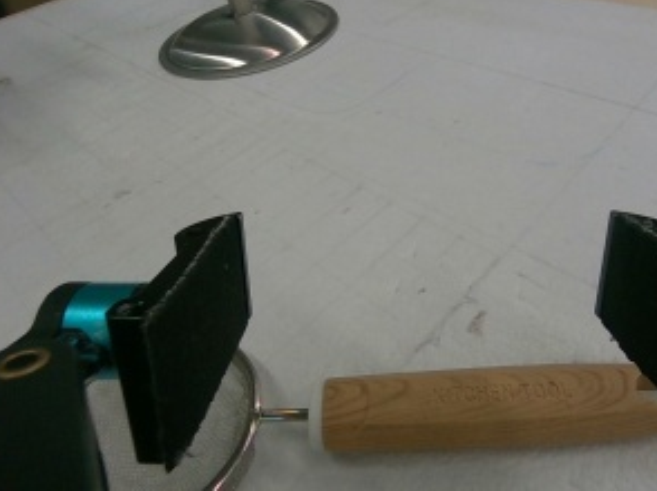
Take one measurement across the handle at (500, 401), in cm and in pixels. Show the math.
Physical size ≈ 2.2 cm
Opposite edges: (499, 366), (503, 449)
Apparent size = sqrt((503 - 499)^2 + (449 - 366)^2) = 83 px
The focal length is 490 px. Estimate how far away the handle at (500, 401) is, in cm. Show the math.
Depth = focal length * physical size / apparent size = 490 * 2.2 / 83 = 13.0 cm
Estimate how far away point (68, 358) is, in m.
0.060
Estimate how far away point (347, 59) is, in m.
0.345
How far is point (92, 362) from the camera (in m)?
0.069
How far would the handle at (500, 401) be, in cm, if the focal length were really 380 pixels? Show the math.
Depth = focal length * physical size / apparent size = 380 * 2.2 / 83 = 10.1 cm
